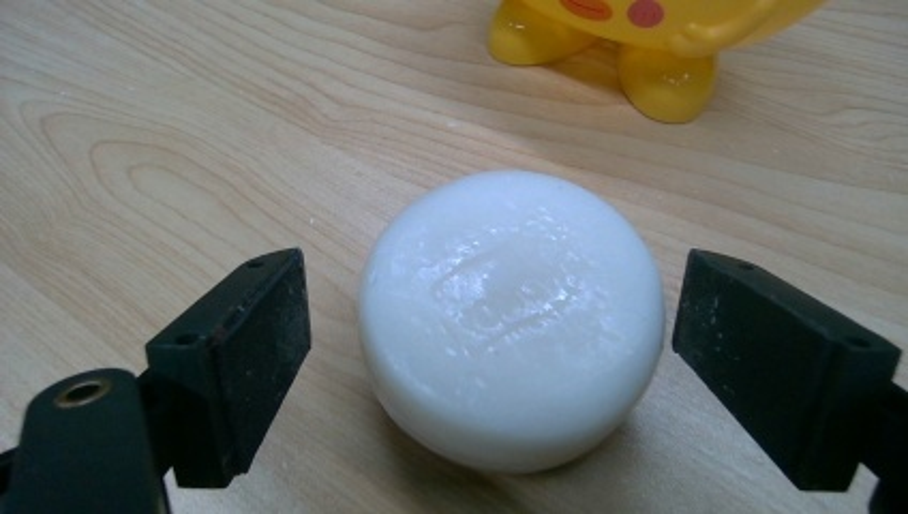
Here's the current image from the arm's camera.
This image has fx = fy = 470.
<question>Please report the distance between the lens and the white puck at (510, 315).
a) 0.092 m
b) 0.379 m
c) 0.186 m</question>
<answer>a</answer>
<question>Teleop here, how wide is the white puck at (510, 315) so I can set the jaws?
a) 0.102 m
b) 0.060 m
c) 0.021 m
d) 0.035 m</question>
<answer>b</answer>
